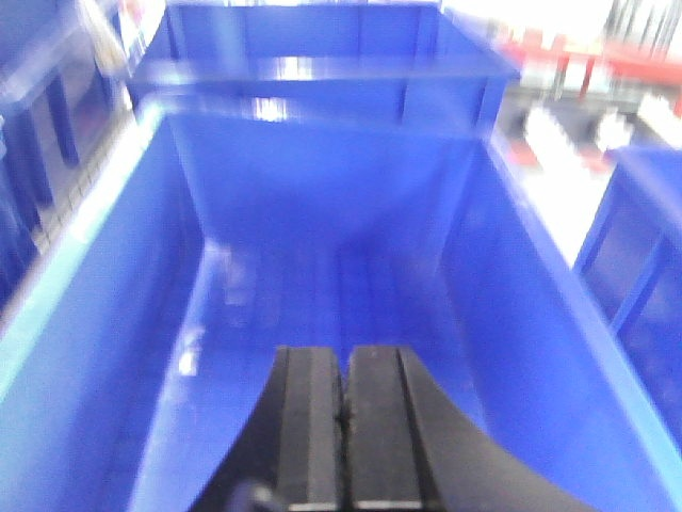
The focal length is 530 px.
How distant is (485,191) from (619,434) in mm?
284

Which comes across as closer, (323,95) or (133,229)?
(133,229)

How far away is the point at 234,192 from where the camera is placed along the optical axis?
59.2cm

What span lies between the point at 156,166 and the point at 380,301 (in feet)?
0.887

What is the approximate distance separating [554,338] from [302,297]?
28.0 cm

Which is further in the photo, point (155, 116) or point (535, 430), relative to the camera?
point (155, 116)

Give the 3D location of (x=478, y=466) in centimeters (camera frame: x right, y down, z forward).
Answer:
(1.9, 3.2, 7.4)

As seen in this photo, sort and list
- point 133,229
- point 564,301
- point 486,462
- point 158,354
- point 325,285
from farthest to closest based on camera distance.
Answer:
point 325,285 > point 158,354 > point 133,229 > point 564,301 > point 486,462

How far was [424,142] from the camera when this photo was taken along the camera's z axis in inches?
22.28

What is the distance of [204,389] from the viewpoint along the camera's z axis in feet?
1.515

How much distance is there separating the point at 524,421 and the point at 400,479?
1.202 feet

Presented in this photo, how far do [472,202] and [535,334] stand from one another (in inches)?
7.76

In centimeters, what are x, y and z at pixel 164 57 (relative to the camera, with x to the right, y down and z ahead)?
(-26.5, -27.2, 79.8)

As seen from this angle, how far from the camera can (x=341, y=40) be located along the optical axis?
3.051 ft

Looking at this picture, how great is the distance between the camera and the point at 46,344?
0.299m

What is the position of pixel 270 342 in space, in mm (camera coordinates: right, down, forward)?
(-69, 103, 513)

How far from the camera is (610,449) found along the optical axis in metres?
0.296

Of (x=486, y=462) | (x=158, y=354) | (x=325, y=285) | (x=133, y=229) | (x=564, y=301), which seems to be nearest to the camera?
(x=486, y=462)

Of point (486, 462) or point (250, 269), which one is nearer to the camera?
point (486, 462)

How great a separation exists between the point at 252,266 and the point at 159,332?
0.134 metres

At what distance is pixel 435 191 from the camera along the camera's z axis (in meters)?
0.597

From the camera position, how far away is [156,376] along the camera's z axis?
0.467 m

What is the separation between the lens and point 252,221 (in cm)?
61.2
